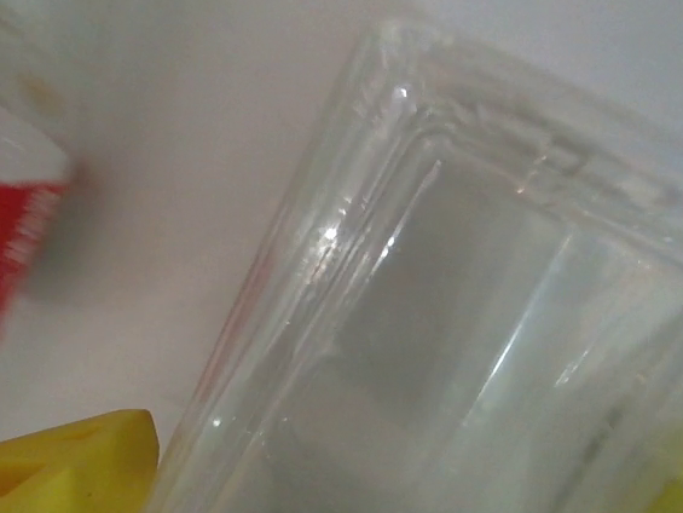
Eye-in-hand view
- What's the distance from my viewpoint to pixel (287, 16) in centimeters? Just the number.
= 10.7
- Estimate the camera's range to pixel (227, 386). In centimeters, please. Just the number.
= 12.4
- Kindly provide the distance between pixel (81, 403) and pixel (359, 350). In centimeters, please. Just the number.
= 7.8
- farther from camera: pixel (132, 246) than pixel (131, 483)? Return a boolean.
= true
